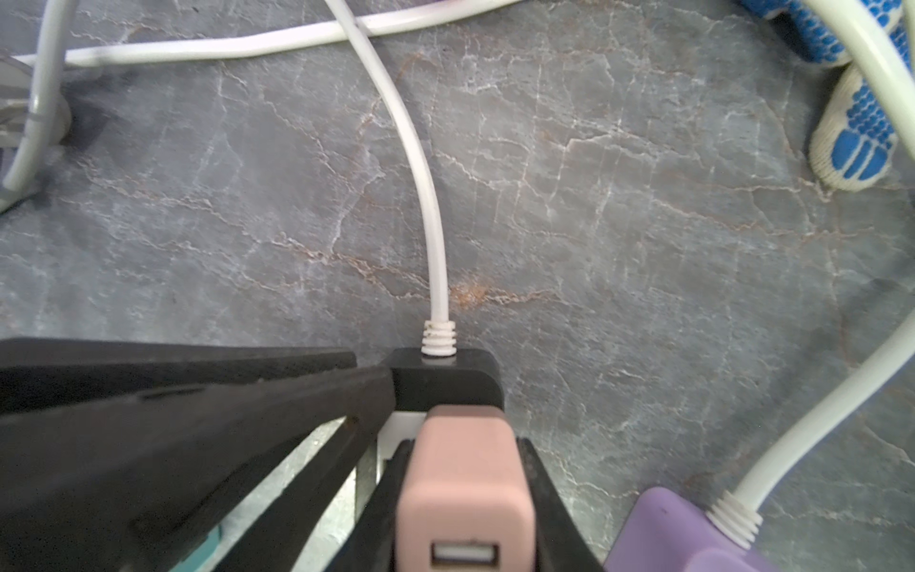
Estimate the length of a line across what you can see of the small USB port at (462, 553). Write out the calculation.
Physical size ≈ 1.2 cm
Endpoints: (431, 553), (498, 555)
Size in pixels = √((498 − 431)² + (555 − 553)²) = 67 px
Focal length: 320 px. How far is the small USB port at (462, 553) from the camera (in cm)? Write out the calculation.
Depth = focal length × physical size / size in pixels = 320 × 1.2 / 67 = 5.7 cm
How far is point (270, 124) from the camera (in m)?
0.146
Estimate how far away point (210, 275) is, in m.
0.144
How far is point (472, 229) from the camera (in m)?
0.139
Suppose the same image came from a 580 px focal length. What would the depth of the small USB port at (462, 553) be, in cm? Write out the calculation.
Depth = focal length × physical size / size in pixels = 580 × 1.2 / 67 = 10.4 cm
